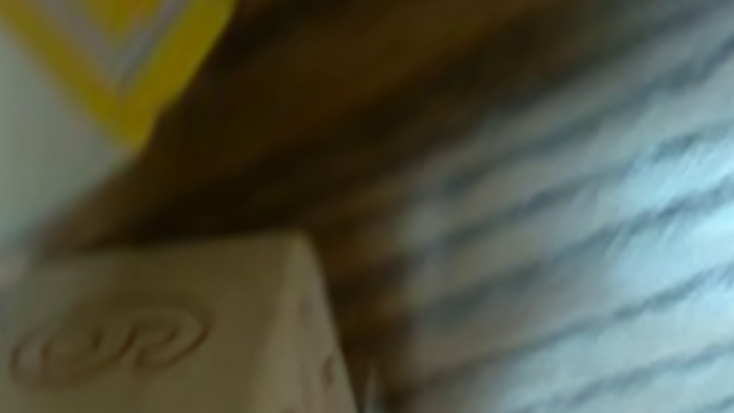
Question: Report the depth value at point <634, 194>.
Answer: I'd estimate 8.3 cm.

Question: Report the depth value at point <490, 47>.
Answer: I'd estimate 7.8 cm.

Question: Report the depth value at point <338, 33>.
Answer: I'd estimate 7.8 cm.

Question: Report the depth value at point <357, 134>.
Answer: I'd estimate 8.3 cm.

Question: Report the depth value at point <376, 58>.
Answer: I'd estimate 7.9 cm.

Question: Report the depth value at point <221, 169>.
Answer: I'd estimate 8.6 cm.

